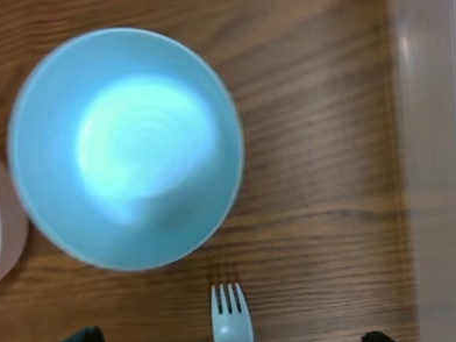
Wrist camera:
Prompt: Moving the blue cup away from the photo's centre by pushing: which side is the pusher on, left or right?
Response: Right

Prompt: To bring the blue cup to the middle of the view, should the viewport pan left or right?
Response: Left

